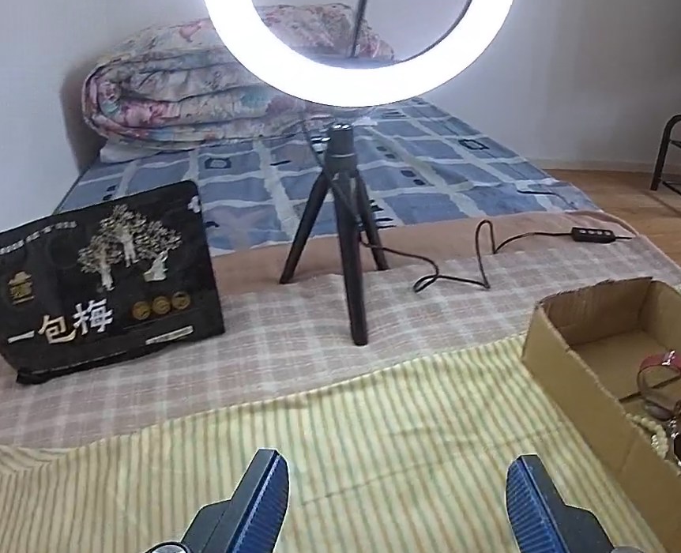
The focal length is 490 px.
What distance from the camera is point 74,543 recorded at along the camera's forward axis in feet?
0.859

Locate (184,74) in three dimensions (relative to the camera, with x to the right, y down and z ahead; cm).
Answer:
(-35.8, -46.2, 100.1)

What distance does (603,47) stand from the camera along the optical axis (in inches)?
64.83

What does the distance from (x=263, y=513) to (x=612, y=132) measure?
88.88 inches

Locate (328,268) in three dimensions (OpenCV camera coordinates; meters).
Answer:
(-0.014, -0.010, 0.563)

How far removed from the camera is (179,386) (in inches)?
15.81

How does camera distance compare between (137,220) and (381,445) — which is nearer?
(381,445)

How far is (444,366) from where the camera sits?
40.5 cm

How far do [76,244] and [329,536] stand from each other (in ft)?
1.060

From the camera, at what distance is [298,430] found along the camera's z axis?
1.168ft

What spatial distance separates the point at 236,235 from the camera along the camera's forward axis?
666 mm

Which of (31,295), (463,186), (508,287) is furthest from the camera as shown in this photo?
(463,186)

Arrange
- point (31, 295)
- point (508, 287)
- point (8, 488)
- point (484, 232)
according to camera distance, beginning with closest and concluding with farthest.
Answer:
point (8, 488) < point (31, 295) < point (508, 287) < point (484, 232)

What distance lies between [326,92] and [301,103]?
2.519ft

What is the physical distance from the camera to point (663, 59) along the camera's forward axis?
1.692m

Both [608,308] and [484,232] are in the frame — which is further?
[484,232]

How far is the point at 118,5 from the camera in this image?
1.235m

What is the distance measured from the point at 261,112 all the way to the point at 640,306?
0.932 m

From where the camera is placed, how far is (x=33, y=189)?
2.529ft

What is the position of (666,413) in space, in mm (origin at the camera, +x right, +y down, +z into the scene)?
(274, 109, 332)

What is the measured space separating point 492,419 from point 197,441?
0.760ft

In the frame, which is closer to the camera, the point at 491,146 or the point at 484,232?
the point at 484,232

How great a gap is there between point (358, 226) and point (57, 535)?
36.1 centimetres
